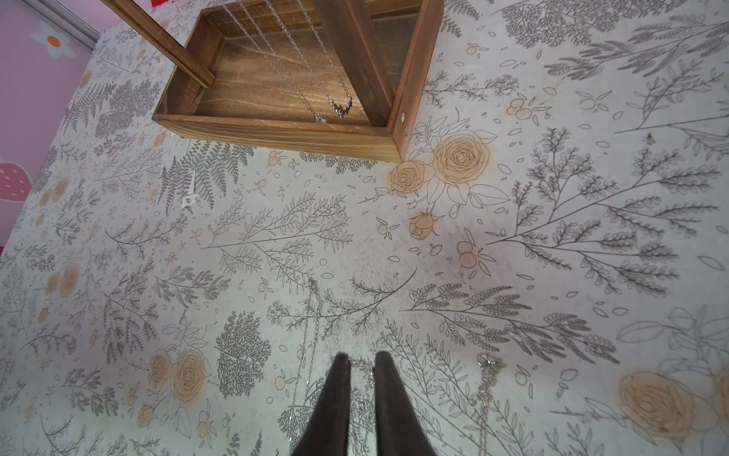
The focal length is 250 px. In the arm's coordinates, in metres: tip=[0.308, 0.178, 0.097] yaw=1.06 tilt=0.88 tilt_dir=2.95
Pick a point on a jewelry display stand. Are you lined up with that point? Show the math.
Jewelry display stand: pixel (294, 75)
Where the gripper would land if lowered straight down: (402, 353)
Error right in the picture ≈ -0.099 m
Error up in the picture ≈ 0.245 m
Picture right, in the arm's axes = (cos(yaw), sin(yaw)) = (cos(1.06), sin(1.06)) = (0.489, 0.872)
Picture up, in the arm's axes = (-sin(yaw), cos(yaw)) = (-0.872, 0.489)
Move = error right × picture right + error up × picture up = -0.099 × (0.489, 0.872) + 0.245 × (-0.872, 0.489) = (-0.262, 0.033) m
Goal = tip + move = (0.308, 0.178) + (-0.262, 0.033) = (0.046, 0.211) m
Distance to move = √((-0.262)² + 0.033²) = 0.264 m
Lined up (within 0.02 m)? 0.264 ≥ 0.02, so no
